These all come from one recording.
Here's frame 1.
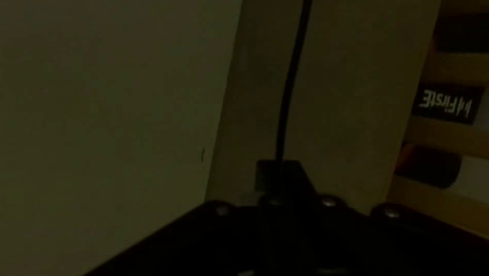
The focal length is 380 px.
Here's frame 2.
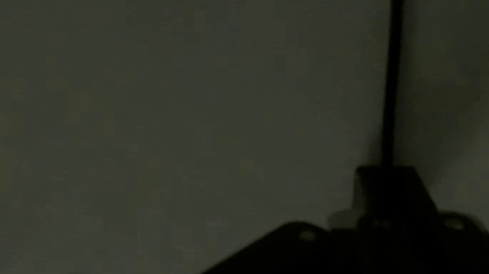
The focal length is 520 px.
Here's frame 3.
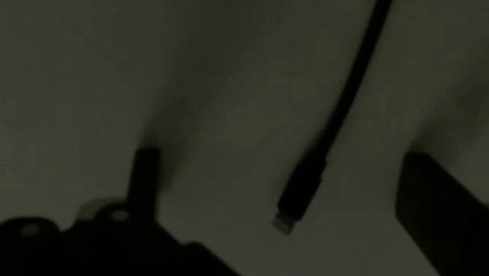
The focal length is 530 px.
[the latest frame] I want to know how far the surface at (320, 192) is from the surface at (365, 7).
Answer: 60 millimeters.
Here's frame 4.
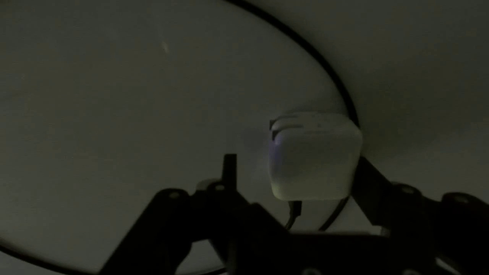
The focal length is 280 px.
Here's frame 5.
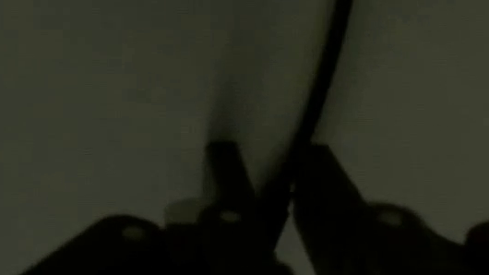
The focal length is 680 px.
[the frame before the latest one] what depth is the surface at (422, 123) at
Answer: 175 millimeters.
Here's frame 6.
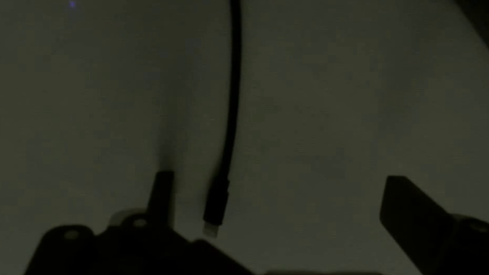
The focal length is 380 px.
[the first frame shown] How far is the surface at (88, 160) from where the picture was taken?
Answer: 171 millimeters.
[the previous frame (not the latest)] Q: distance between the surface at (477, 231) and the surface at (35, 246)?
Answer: 104 millimeters.
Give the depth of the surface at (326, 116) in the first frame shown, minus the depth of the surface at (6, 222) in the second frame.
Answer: 49 millimeters.
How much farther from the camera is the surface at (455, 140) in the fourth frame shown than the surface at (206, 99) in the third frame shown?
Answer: 27 millimeters.
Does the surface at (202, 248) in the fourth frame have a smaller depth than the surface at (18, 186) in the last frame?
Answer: No.
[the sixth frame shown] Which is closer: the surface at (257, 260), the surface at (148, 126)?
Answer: The surface at (148, 126).
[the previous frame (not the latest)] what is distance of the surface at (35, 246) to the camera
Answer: 171 millimeters.
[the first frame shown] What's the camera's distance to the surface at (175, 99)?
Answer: 186 millimeters.
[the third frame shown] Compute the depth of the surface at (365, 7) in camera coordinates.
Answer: 149 millimeters.
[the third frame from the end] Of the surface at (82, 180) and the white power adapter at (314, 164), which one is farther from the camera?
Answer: The surface at (82, 180).
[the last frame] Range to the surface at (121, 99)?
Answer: 145 millimeters.
